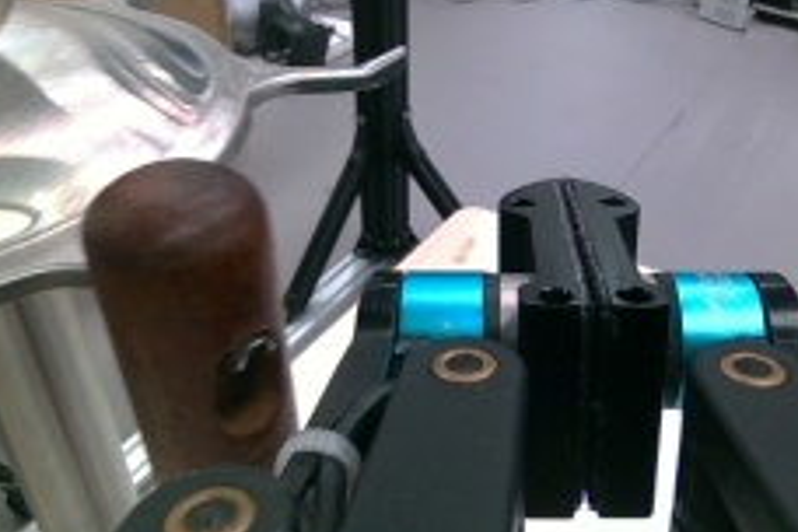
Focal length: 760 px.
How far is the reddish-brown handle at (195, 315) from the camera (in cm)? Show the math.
Physical size ≈ 1.7 cm
Endpoints: (109, 330), (278, 302)
Apparent size = sqrt((278 - 109)^2 + (330 - 302)^2) = 171 px
Depth = focal length * physical size / apparent size = 760 * 1.7 / 171 = 7.6 cm
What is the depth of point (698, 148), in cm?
221.1
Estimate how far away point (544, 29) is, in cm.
291.1
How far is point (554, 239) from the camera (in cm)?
9.7
